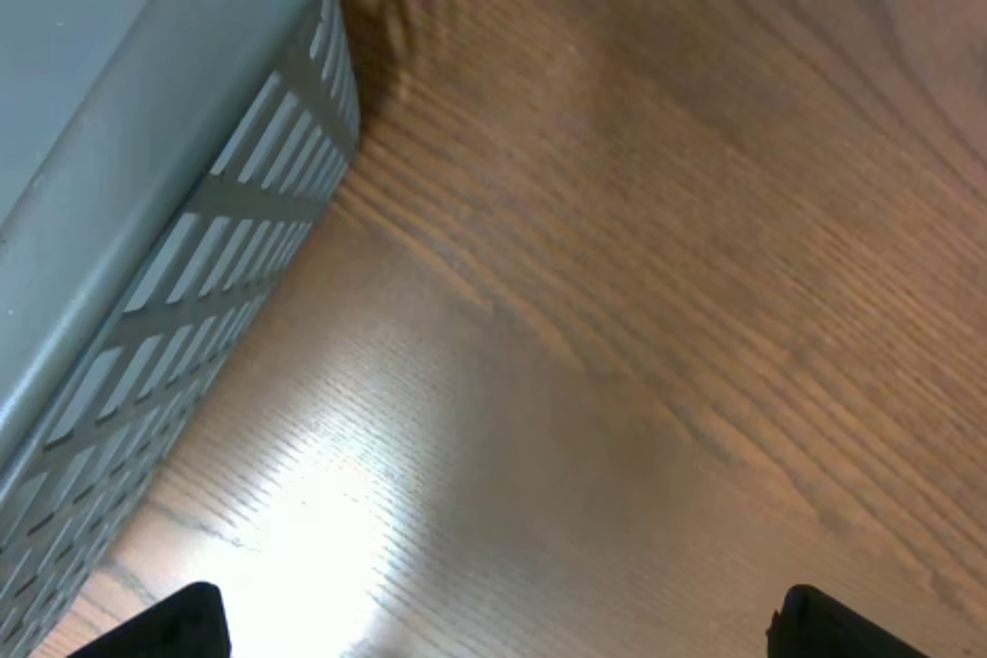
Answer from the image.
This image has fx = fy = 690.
Move the jaws to point at the grey slatted basket at (26,252): how far each way in centimeters? Answer: left 7.4 centimeters; up 4.3 centimeters
How far must the end effector move forward until its tips are level with the grey slatted basket at (26,252) in centimeters? Answer: approximately 3.5 centimeters
